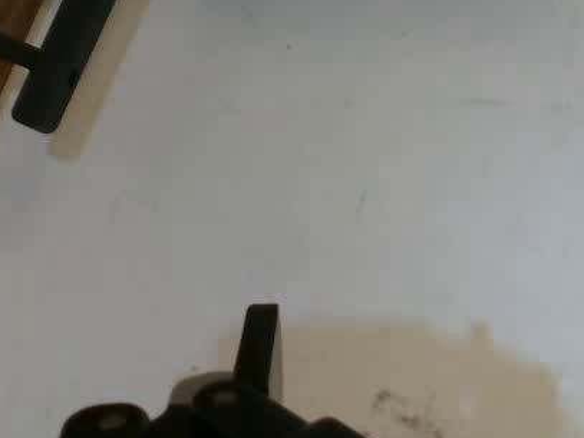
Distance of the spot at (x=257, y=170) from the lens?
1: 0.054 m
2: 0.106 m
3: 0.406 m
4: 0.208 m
3

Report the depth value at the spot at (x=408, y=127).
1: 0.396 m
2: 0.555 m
1

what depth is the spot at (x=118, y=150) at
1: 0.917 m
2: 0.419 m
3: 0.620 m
2

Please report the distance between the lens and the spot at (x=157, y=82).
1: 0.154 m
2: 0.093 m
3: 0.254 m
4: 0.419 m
4

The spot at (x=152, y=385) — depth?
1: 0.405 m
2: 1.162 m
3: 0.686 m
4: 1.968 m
1

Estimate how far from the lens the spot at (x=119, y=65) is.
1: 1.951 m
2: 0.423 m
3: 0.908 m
2

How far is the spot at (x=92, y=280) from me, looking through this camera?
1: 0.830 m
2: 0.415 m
2

